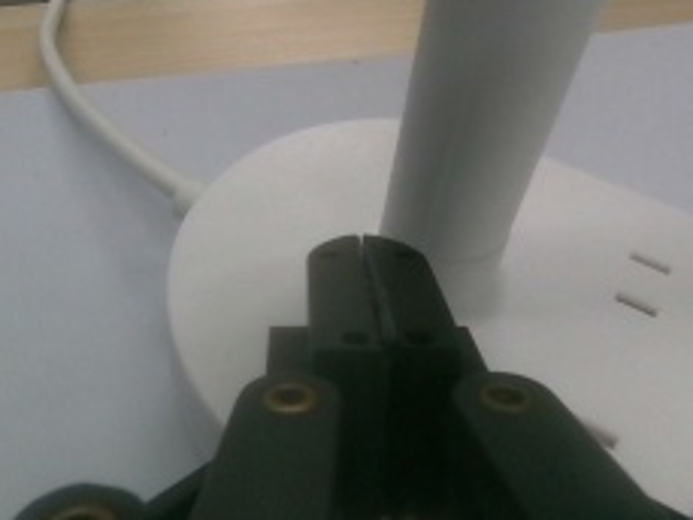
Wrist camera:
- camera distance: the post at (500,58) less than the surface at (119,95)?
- Yes
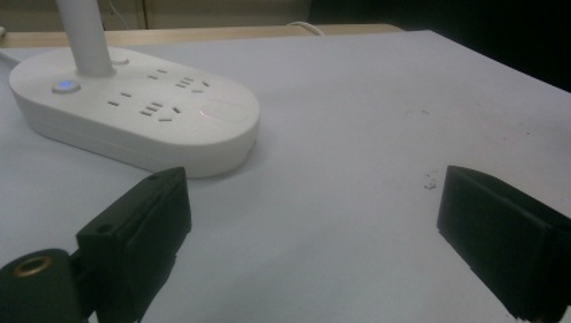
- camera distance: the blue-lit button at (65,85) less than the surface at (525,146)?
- Yes
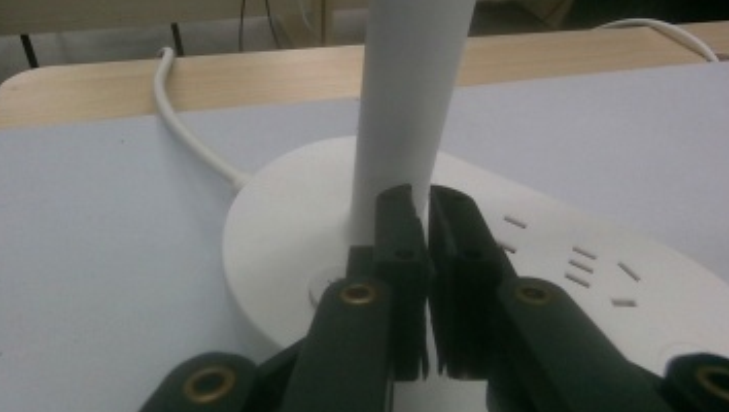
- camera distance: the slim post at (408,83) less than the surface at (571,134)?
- Yes
